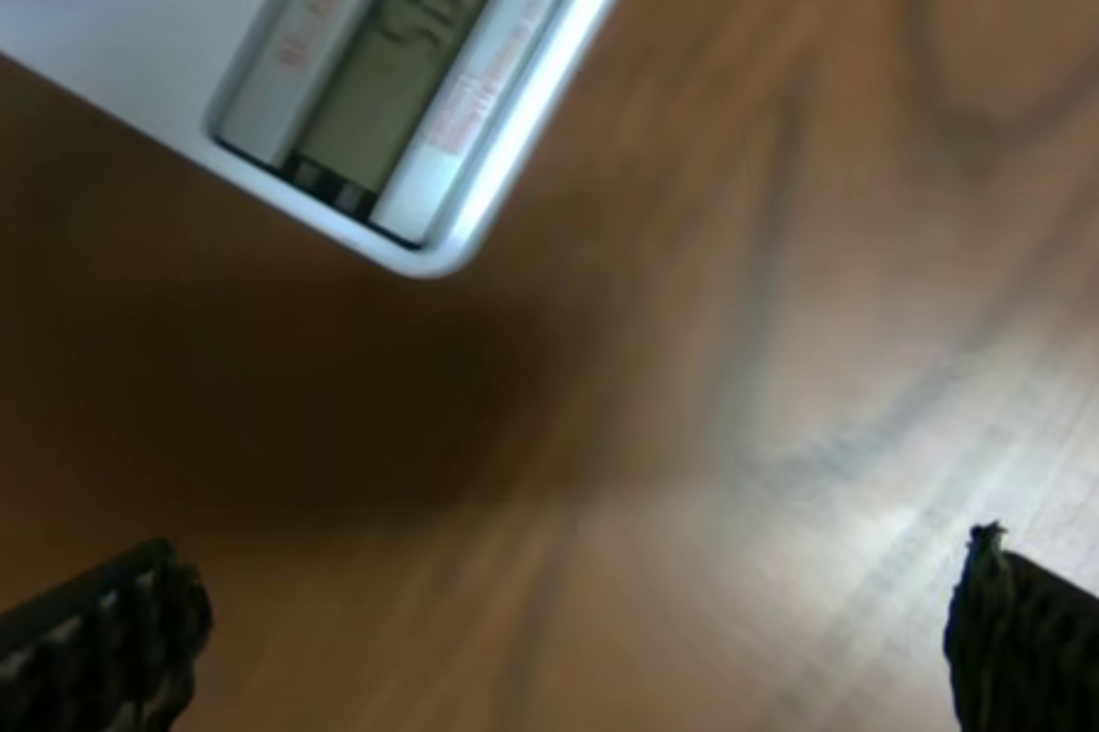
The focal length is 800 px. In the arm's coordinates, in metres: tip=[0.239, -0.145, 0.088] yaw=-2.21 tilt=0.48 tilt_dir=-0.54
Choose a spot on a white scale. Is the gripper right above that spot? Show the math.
White scale: at (336, 35)
Going straight down, the gripper lands at: (600, 466)
Error right in the image ≈ -0.057 m
Error up in the image ≈ 0.097 m
Image right, in the arm's axes = (cos(yaw), sin(yaw)) = (cos(-2.21), sin(-2.21)) = (-0.597, -0.803)
Image up, in the arm's axes = (-sin(yaw), cos(yaw)) = (0.803, -0.597)
Move = error right * image right + error up * image up = -0.057 * (-0.597, -0.803) + 0.097 * (0.803, -0.597) = (0.112, -0.012) m
New position = tip + move = (0.239, -0.145) + (0.112, -0.012) = (0.351, -0.157) m
Length of the move = sqrt(0.112^2 + (-0.012)^2) = 0.113 m
Lined up (within 0.02 m)? 0.113 >= 0.02, so no
